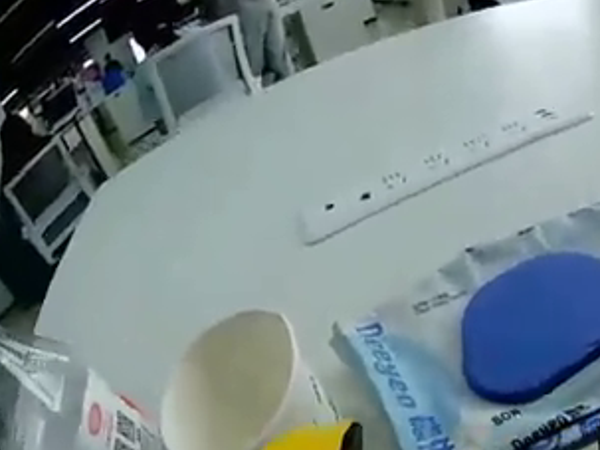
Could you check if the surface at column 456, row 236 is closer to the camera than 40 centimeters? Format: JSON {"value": true}
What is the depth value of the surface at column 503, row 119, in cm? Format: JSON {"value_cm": 37.5}
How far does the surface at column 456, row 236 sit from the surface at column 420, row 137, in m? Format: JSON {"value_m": 0.167}
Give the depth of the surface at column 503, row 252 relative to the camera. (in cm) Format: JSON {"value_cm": 22.7}
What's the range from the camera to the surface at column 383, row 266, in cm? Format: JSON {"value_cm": 28.6}
